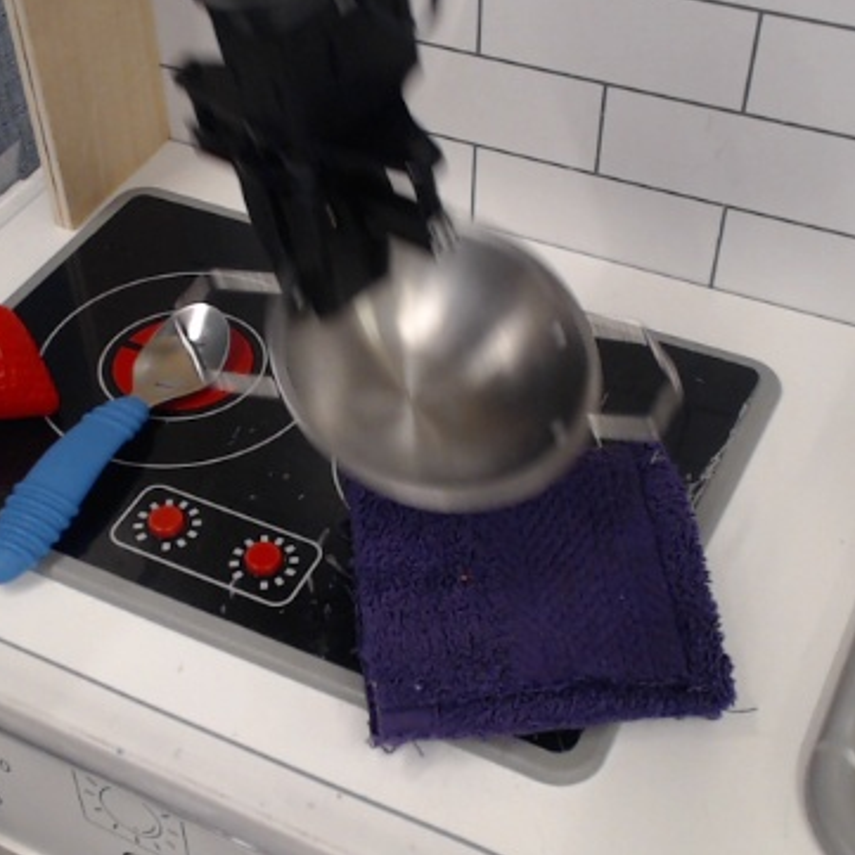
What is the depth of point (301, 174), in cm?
40.9
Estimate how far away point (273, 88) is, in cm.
38.0
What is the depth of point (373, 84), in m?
0.395
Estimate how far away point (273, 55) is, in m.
0.370
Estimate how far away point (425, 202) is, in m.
0.379
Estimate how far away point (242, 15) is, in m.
0.369
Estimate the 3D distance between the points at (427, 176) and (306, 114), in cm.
3.7
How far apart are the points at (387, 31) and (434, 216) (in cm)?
5.3
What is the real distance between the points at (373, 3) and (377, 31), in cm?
0.8
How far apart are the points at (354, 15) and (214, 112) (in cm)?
7.0
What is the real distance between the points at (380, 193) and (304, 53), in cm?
4.4
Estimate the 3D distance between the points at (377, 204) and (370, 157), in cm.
1.9
